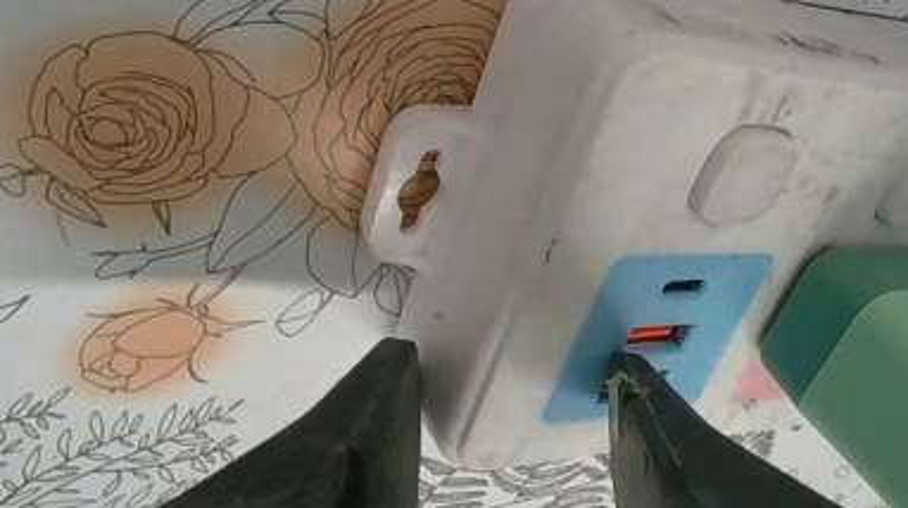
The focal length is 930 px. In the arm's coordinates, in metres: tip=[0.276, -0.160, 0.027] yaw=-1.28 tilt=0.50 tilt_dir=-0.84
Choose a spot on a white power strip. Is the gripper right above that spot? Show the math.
White power strip: at (652, 117)
Spot straight below the gripper: (512, 365)
Offset right in the picture ~ 0.017 m
Offset up in the picture ~ 0.046 m
Picture right, in the arm's axes = (cos(yaw), sin(yaw)) = (cos(-1.28), sin(-1.28)) = (0.287, -0.958)
Picture up, in the arm's axes = (-sin(yaw), cos(yaw)) = (0.958, 0.287)
Move = offset right * picture right + offset up * picture up = 0.017 * (0.287, -0.958) + 0.046 * (0.958, 0.287) = (0.049, -0.003) m
Target = tip + move = (0.276, -0.160) + (0.049, -0.003) = (0.325, -0.163) m
Distance to move = sqrt(0.049**2 + (-0.003)**2) = 0.049 m
Lined up (within 0.02 m)? 0.049 >= 0.02, so no
